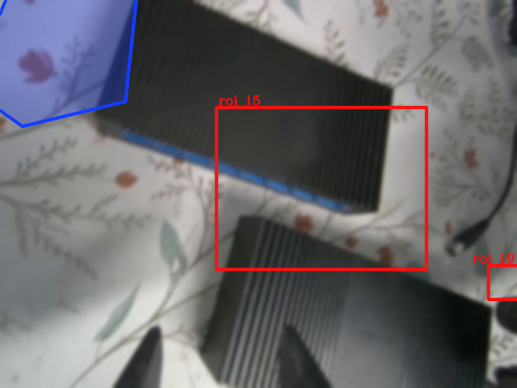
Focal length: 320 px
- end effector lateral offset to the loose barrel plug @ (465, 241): 16 cm to the right
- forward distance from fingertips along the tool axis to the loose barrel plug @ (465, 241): 9 cm
